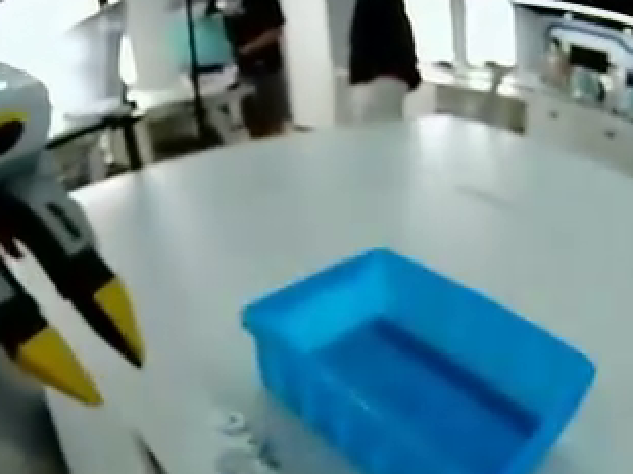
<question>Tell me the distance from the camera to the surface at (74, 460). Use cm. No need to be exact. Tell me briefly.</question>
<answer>Depth: 20 cm.</answer>
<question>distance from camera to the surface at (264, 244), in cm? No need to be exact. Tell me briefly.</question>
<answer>Roughly 44 cm.</answer>
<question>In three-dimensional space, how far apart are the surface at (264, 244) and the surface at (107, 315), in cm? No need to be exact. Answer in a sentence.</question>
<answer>The distance is about 25 cm.</answer>
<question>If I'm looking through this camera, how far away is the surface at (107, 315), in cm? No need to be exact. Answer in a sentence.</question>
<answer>The depth is 20 cm.</answer>
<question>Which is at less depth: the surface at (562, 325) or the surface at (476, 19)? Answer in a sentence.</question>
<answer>I'd say the surface at (562, 325).</answer>
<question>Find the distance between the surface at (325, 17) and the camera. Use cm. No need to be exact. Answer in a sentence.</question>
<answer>It's 348 cm away.</answer>
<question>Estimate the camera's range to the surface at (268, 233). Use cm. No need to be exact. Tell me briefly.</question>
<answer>46 cm or so.</answer>
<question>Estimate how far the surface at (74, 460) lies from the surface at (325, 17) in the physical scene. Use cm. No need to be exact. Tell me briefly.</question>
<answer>Best guess: 390 cm.</answer>
